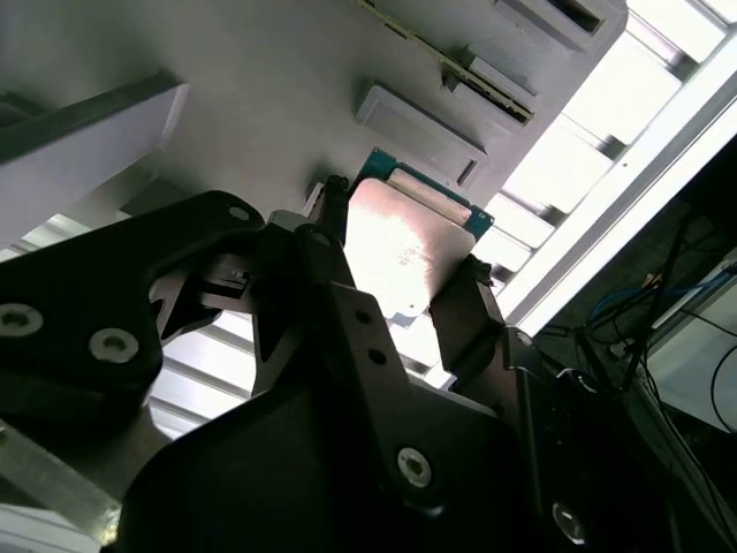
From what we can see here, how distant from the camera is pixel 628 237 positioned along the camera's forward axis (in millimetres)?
230

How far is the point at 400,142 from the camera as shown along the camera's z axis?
7.62 inches

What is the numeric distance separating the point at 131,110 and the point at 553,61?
16.1cm

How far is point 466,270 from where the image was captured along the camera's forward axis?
0.15 m

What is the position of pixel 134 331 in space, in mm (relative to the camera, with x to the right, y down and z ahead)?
(-35, 8, 68)

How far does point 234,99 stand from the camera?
19.6cm

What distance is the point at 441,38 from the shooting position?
0.18 m

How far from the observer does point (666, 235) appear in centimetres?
114.1

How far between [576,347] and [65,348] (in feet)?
4.29

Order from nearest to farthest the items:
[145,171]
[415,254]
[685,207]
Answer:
[415,254] → [145,171] → [685,207]

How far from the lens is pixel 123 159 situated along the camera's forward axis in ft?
0.56

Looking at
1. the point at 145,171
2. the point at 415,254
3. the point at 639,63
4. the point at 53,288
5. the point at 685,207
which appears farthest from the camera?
the point at 685,207

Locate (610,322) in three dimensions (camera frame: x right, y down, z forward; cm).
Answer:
(63.0, 12.3, 117.0)

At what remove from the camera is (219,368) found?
0.29m

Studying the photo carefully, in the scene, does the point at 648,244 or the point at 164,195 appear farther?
the point at 648,244

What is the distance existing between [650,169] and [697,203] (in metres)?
1.06

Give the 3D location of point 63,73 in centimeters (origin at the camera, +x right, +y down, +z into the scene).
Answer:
(-12.9, -8.6, 19.3)

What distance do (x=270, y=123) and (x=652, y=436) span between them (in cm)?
103.8

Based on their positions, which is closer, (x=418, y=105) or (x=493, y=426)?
(x=493, y=426)

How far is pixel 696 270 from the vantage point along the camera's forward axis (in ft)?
3.66

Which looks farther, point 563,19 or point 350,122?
point 350,122

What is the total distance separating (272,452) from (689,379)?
147.1 centimetres

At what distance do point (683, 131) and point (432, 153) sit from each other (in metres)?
0.12
